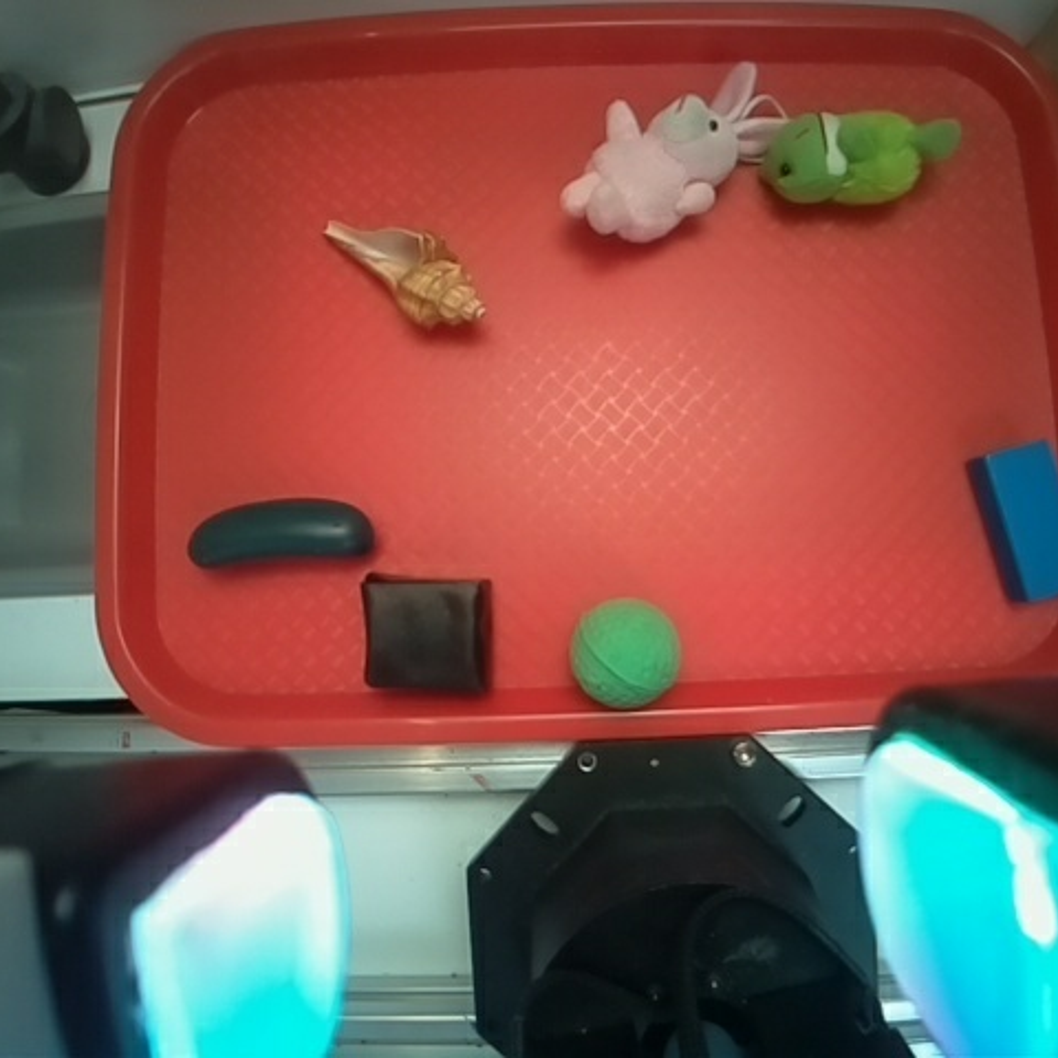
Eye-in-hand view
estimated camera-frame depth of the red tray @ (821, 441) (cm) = 29.2
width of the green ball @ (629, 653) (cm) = 3.8
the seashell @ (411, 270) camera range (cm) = 27.2
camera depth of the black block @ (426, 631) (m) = 0.265
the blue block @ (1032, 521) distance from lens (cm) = 27.9
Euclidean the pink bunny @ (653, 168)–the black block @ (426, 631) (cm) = 19.2
